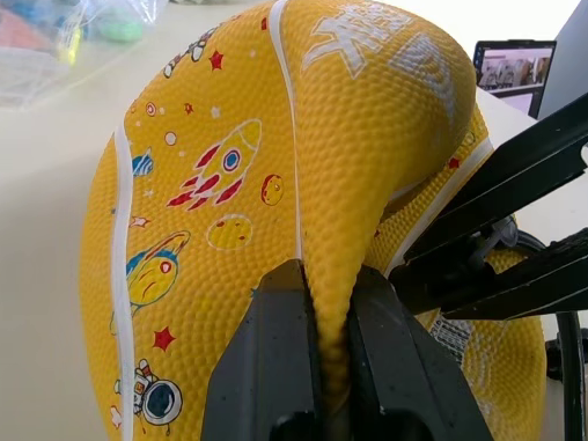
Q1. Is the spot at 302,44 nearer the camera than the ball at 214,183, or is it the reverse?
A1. the spot at 302,44

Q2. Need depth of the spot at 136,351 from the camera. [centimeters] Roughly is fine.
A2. 10 cm

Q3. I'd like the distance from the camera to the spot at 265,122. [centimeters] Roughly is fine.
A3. 13 cm

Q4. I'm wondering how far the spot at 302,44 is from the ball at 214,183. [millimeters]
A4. 46 mm

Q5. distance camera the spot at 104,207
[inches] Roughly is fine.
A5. 6 in

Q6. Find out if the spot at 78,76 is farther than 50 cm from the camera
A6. no

